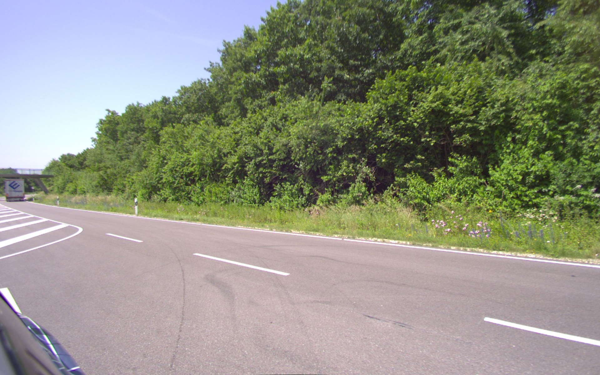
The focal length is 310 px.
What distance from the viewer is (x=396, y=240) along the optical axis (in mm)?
9248

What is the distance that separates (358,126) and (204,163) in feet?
41.3

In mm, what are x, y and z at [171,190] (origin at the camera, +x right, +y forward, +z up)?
(-10706, 27003, -320)

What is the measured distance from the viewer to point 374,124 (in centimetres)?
1361

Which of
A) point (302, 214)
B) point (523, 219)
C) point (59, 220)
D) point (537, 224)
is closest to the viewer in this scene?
point (537, 224)

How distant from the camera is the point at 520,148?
10.6 meters

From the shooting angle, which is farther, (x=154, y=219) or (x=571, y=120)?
(x=154, y=219)

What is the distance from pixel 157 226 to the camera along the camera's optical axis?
44.9 feet

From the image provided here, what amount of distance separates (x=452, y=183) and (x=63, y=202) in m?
50.1

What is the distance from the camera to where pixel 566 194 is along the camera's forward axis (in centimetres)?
952

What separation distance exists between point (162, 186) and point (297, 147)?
17.3 meters

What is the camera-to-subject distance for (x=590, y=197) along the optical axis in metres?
8.89

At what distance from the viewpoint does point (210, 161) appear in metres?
22.6

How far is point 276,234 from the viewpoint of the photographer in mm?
10691

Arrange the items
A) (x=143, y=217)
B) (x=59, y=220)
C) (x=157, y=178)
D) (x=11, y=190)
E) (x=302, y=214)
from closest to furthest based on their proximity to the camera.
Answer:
(x=302, y=214)
(x=59, y=220)
(x=143, y=217)
(x=157, y=178)
(x=11, y=190)

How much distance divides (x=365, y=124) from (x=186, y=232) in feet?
28.6

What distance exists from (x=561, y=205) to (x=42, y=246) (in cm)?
1519

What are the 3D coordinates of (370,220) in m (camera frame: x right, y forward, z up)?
(2.80, 11.66, -1.23)

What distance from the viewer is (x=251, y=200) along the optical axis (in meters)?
19.7

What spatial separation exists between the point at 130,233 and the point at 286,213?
687 centimetres

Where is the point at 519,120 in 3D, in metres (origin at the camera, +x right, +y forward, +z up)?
(7.90, 11.00, 2.25)

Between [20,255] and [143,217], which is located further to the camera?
[143,217]

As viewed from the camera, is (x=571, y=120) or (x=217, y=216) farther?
(x=217, y=216)
